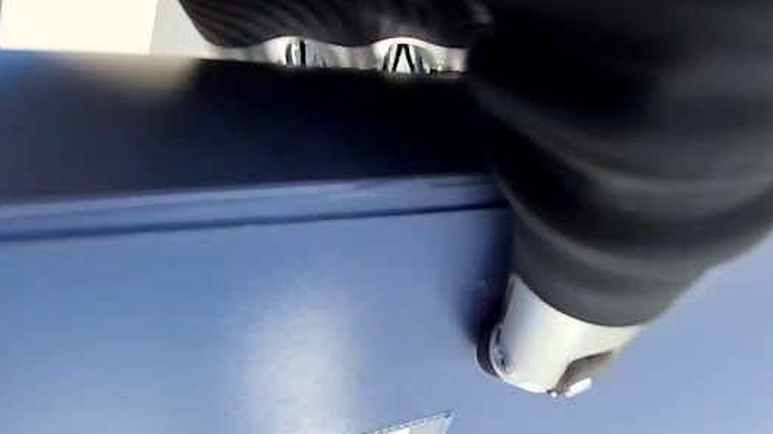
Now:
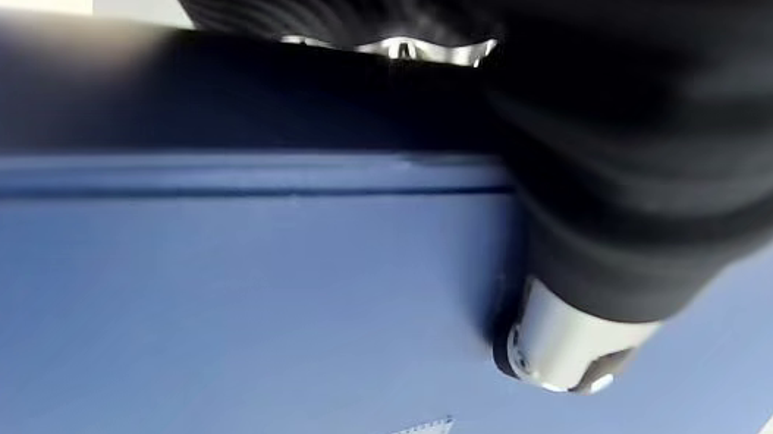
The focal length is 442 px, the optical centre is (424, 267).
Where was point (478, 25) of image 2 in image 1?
on the gripper
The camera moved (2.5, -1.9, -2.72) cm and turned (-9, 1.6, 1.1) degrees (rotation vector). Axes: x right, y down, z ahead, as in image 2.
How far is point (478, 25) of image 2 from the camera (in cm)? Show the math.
Match in image 1: it moves with the camera, so can't triangulate
Depth ~ 6.2 cm
